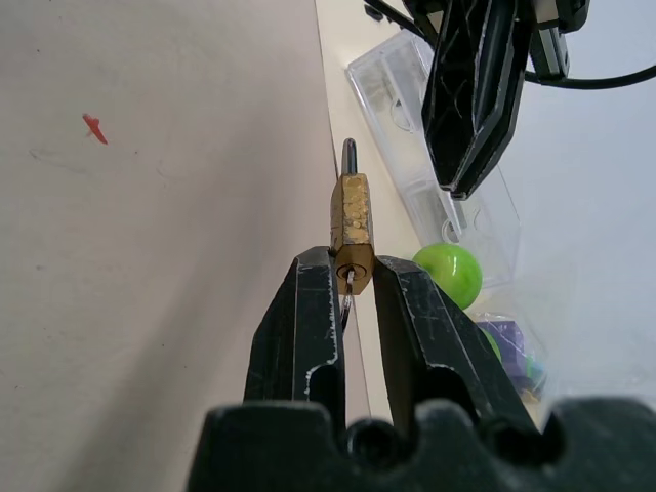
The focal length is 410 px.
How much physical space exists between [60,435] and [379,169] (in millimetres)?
402

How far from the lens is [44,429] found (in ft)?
0.48

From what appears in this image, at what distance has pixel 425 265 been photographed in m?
0.42

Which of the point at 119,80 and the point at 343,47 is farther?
the point at 343,47

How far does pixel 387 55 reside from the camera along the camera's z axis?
0.46 m

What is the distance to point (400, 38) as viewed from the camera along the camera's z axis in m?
0.45

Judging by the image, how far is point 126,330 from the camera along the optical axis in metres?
0.18

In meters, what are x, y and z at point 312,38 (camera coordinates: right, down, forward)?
(-0.013, -0.225, 0.440)

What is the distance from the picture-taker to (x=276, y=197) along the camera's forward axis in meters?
0.30

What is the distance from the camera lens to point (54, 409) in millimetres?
152

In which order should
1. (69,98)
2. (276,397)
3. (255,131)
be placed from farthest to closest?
(255,131) → (69,98) → (276,397)

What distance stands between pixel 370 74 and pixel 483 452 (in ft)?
1.55

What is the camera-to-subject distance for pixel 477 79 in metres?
0.13

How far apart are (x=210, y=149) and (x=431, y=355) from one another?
0.745 feet

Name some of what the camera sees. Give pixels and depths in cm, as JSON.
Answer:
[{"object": "padlock", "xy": [351, 217], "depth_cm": 11.3}]

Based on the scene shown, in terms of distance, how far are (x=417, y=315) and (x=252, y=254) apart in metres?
0.20

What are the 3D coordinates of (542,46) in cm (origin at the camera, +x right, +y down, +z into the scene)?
(8.6, -7.8, 15.8)

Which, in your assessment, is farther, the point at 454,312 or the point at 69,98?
the point at 69,98
